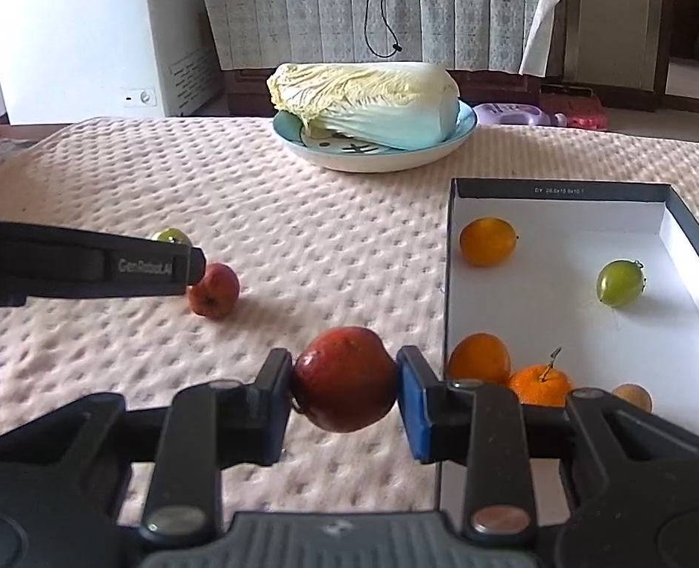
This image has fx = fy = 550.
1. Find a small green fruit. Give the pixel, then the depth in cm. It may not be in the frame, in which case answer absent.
621,284, 30.6 centimeters
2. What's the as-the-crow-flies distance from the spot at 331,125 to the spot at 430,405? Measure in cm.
About 46.5 centimeters.
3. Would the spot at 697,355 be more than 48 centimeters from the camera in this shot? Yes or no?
No
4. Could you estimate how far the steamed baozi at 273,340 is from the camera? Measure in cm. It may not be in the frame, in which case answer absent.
absent
